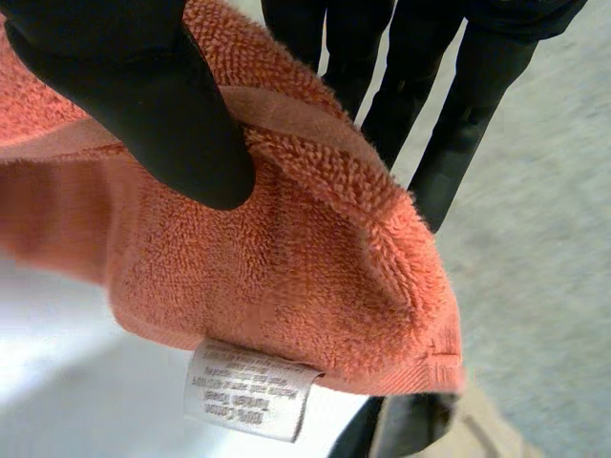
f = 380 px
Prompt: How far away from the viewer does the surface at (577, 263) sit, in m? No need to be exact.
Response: 0.53

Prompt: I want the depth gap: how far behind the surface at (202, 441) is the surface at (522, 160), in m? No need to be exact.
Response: 0.27

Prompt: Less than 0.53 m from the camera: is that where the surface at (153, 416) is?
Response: Yes

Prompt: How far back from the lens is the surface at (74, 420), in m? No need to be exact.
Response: 0.22

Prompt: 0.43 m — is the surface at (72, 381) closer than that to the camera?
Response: Yes

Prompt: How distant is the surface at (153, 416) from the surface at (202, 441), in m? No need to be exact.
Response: 0.04

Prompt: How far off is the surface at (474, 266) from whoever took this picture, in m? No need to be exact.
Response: 0.60

